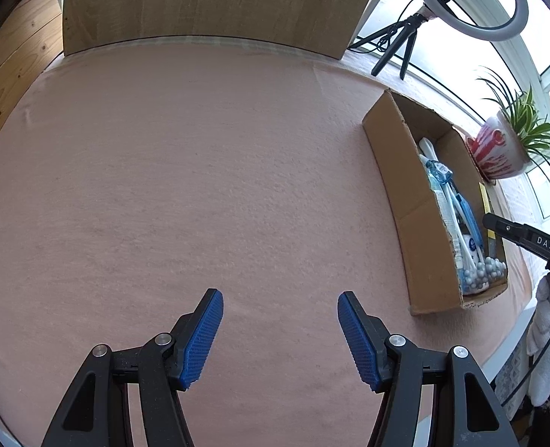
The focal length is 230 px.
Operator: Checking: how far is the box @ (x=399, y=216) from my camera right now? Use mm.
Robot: 227
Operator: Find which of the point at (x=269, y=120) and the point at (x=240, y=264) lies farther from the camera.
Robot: point at (x=269, y=120)
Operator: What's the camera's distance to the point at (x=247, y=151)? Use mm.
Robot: 214
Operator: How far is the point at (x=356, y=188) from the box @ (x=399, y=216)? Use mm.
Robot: 57
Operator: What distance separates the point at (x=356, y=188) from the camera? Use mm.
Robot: 235
